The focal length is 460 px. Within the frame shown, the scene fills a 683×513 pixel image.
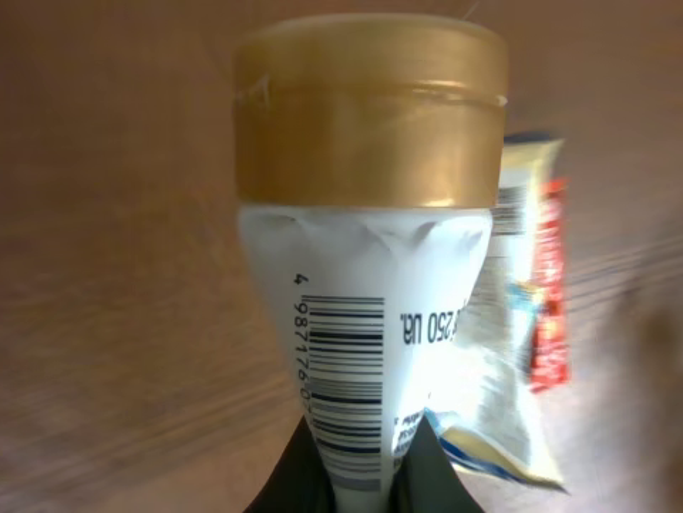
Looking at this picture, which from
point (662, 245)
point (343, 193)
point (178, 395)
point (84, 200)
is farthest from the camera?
point (662, 245)

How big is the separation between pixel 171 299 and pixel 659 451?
431mm

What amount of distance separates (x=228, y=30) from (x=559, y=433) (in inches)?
14.71

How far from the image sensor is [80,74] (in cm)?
24.4

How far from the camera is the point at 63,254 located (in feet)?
0.833

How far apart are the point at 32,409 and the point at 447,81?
0.959ft

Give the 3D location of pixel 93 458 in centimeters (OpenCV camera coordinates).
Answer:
(-14.3, 11.6, 27.3)

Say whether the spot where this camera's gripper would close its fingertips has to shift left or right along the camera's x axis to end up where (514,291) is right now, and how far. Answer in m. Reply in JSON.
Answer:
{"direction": "right", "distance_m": 0.090}

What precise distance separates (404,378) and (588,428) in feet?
1.261

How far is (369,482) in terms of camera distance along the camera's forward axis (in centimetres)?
6.5

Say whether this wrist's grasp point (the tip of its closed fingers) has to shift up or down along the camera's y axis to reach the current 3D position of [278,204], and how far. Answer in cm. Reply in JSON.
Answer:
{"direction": "up", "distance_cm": 4.1}

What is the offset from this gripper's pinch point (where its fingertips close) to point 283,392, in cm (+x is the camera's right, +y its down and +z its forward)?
(-4.1, 5.3, 20.2)

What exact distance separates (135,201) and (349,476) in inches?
9.14

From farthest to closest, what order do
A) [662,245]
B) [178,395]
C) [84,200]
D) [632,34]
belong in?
[662,245], [632,34], [178,395], [84,200]

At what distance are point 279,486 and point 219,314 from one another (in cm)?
22.8

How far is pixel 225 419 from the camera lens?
29.0cm

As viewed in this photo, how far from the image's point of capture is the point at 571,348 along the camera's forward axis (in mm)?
352

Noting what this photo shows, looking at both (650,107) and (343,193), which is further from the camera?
(650,107)

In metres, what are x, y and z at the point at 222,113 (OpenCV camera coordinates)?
(-0.066, -0.080, 0.263)

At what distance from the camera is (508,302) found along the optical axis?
0.816ft

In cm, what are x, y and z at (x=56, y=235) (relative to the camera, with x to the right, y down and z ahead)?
(-15.0, -1.1, 25.2)

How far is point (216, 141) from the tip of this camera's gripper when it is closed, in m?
0.210

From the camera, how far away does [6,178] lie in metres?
0.243

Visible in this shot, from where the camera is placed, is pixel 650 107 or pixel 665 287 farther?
pixel 665 287

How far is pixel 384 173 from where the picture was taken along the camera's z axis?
6.0cm

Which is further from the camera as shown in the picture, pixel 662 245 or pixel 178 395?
pixel 662 245

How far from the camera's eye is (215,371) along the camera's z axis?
0.931ft
